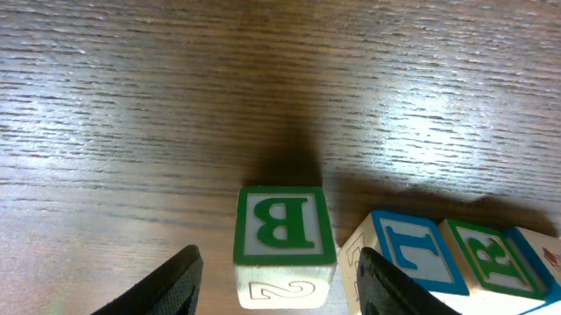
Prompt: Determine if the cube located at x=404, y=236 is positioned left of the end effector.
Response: No.

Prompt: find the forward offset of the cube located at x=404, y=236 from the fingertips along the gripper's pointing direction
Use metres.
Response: 0.010

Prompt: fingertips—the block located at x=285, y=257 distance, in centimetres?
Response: 1.7

